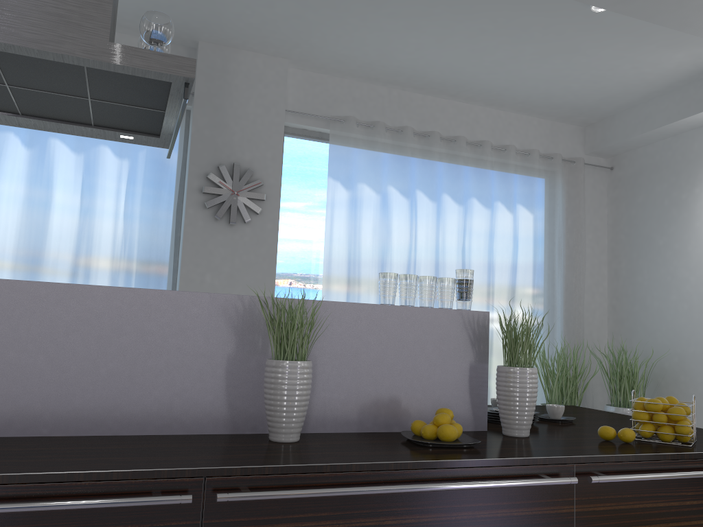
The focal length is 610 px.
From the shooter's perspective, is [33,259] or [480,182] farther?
[480,182]

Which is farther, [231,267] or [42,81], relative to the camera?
[231,267]

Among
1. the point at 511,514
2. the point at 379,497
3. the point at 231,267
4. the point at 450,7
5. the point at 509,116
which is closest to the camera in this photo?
the point at 379,497

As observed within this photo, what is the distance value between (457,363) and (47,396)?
137 cm

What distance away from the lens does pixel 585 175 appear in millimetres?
6437

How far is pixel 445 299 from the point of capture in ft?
7.54

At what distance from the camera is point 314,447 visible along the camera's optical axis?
178 cm

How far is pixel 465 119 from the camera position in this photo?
19.6 feet

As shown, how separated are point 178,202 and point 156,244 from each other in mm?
465

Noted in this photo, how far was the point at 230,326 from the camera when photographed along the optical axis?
6.49 feet

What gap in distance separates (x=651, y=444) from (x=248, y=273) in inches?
134

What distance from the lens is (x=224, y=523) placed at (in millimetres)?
1464

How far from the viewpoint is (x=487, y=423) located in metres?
2.48

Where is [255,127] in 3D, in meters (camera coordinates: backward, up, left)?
(-5.04, 1.12, 0.80)

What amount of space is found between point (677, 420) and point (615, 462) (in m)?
0.45

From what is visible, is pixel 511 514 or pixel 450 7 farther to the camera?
pixel 450 7

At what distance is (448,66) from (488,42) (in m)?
0.50

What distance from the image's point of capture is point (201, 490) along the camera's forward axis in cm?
145

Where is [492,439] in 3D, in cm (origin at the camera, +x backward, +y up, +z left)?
(-208, -60, -48)

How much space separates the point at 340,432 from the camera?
2079 mm

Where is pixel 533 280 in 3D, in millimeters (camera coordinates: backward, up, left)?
(-5946, -171, -1773)

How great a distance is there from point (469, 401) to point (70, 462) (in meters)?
1.38

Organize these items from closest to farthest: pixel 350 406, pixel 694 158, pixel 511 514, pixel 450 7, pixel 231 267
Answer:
pixel 511 514 < pixel 350 406 < pixel 450 7 < pixel 231 267 < pixel 694 158
